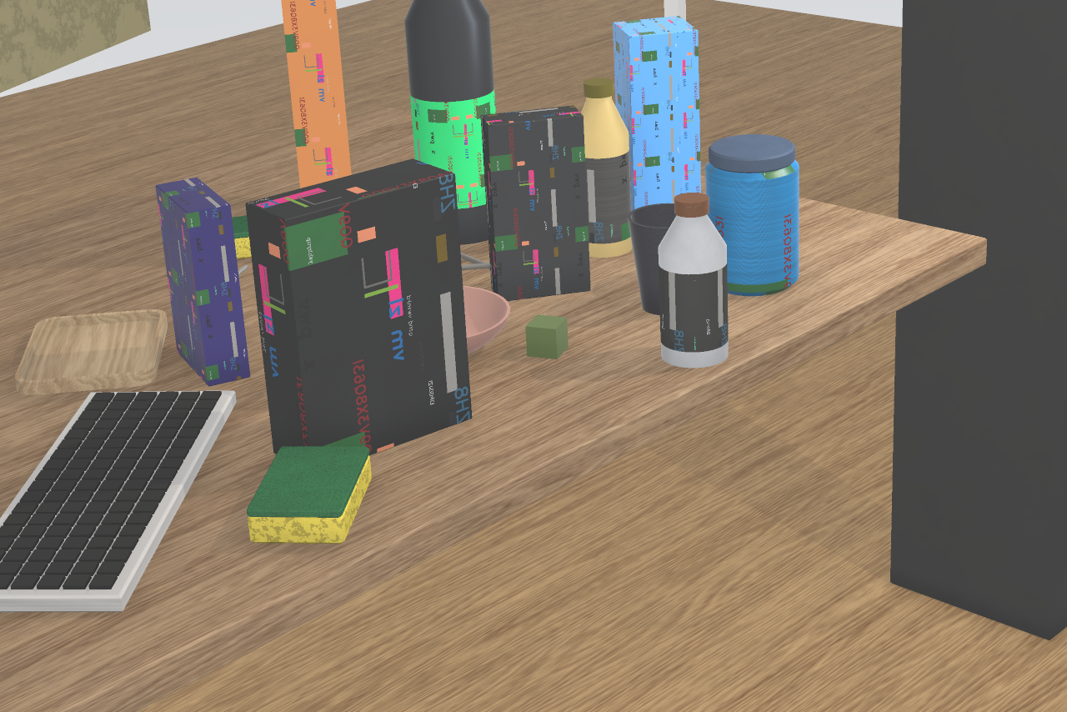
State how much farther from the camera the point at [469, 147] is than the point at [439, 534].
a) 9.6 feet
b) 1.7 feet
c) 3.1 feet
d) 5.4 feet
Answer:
b
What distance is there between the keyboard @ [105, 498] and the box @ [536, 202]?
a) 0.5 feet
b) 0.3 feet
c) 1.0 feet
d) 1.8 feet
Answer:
d
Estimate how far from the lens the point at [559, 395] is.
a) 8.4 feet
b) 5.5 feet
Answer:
b
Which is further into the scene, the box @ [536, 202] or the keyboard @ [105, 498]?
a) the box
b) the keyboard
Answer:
a
